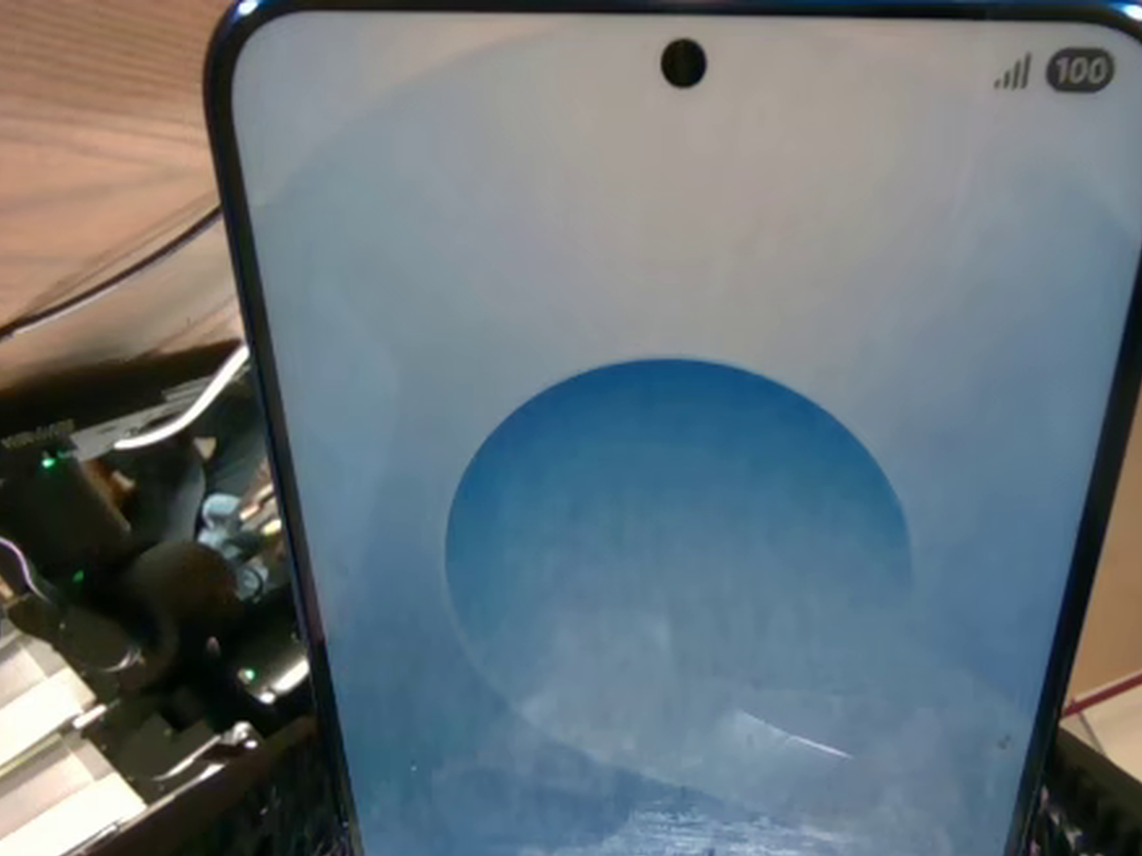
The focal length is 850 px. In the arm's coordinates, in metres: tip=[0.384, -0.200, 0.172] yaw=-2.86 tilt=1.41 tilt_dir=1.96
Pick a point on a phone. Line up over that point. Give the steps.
Phone: pixel (701, 264)
Where the gripper would land: (679, 767)
Offset right in the picture: about 0.033 m
Offset up in the picture: about 0.014 m
Picture right, in the arm's axes = (cos(yaw), sin(yaw)) = (cos(-2.86), sin(-2.86)) = (-0.961, -0.278)
Picture up, in the arm's axes = (-sin(yaw), cos(yaw)) = (0.278, -0.961)
Move = offset right * picture right + offset up * picture up = 0.033 * (-0.961, -0.278) + 0.014 * (0.278, -0.961) = (-0.028, -0.023) m
Goal = tip + move = (0.384, -0.200) + (-0.028, -0.023) = (0.356, -0.223) m
Length of the move = sqrt((-0.028)^2 + (-0.023)^2) = 0.036 m
Lined up already (within 0.02 m)? 0.036 >= 0.02, so no
